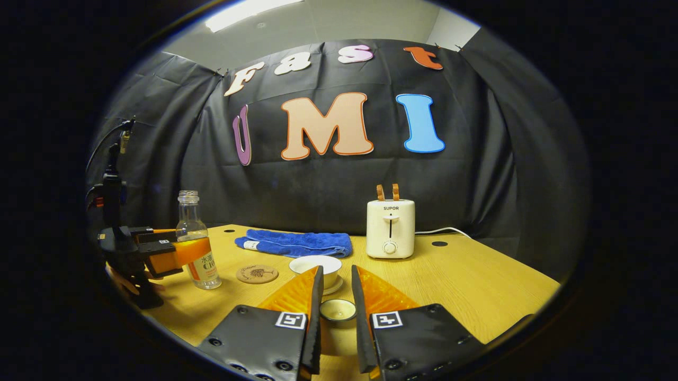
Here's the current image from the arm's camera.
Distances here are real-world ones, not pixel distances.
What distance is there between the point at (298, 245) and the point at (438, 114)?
I'd say 77.4 cm.
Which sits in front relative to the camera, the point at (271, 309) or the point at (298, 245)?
Going with the point at (271, 309).
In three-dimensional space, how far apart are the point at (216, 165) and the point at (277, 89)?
About 61.3 cm, straight-line.
